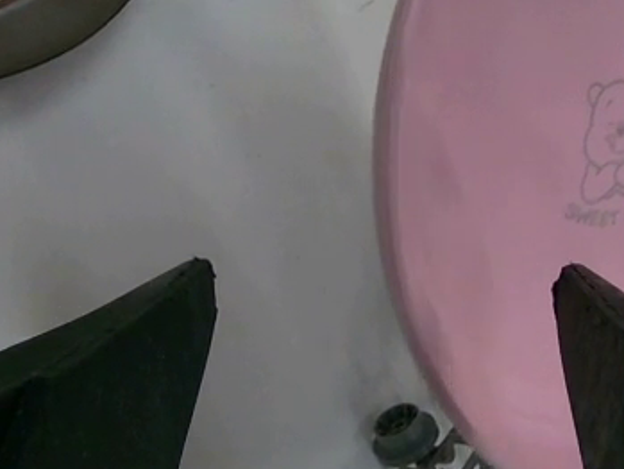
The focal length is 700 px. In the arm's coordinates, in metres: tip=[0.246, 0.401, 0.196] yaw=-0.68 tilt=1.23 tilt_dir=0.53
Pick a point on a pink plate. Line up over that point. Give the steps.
Pink plate: at (621, 68)
Going straight down, the gripper lands at: (70, 303)
Offset right in the image: about 0.082 m
Offset up in the image: about 0.067 m
Image right, in the arm's axes = (cos(yaw), sin(yaw)) = (cos(-0.68), sin(-0.68)) = (0.778, -0.629)
Image up, in the arm's axes = (-sin(yaw), cos(yaw)) = (0.629, 0.778)
Move = offset right * image right + offset up * image up = 0.082 * (0.778, -0.629) + 0.067 * (0.629, 0.778) = (0.106, 0.001) m
New position = tip + move = (0.246, 0.401) + (0.106, 0.001) = (0.352, 0.402) m
Length of the move = sqrt(0.106^2 + 0.001^2) = 0.106 m
Lined up before moving (within 0.02 m)? 0.106 >= 0.02, so no
